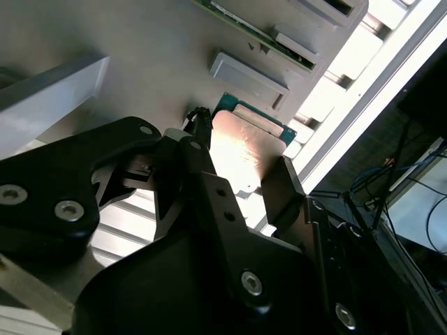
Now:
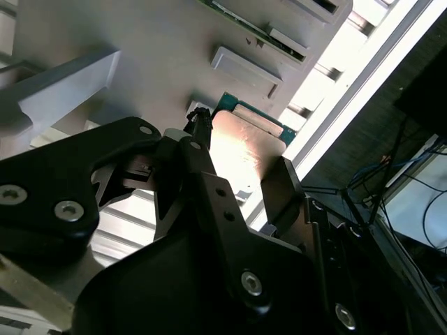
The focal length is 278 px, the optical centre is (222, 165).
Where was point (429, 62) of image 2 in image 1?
[433, 63]
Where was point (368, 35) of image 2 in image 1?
[384, 40]
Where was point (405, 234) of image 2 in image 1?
[408, 237]
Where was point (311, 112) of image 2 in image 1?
[320, 123]
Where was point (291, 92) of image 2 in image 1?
[298, 102]
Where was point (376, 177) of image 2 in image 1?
[379, 180]
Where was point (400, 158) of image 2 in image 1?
[404, 161]
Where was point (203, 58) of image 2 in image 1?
[201, 65]
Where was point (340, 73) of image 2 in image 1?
[352, 81]
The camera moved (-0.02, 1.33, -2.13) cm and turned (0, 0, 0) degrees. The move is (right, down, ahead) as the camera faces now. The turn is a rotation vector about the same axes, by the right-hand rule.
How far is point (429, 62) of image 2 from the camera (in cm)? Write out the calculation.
Match in image 1: (433, 63)
Lens distortion: small
With the camera's turn undone = (433, 63) rotated by (0, 0, 0) degrees = (433, 63)
Shift in x = 433 − 429 = 4 px, too small to triangulate
Estimated depth ≈ 102.3 cm
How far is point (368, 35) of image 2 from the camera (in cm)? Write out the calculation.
Match in image 1: (384, 40)
Lens distortion: small
With the camera's turn undone = (384, 40) rotated by (0, 0, 0) degrees = (384, 40)
Shift in x = 384 − 368 = 16 px
Pixels from centre = 384 − 222 = 162 px
Depth = (focal length × move right − pixels from centre × move ahead) / shift = (278 × (-0.02) − 162 × (-2.13)) / 16 = (-5.56 − (-345.06)) / 16 = 339.5 / 16 = 21.2 cm
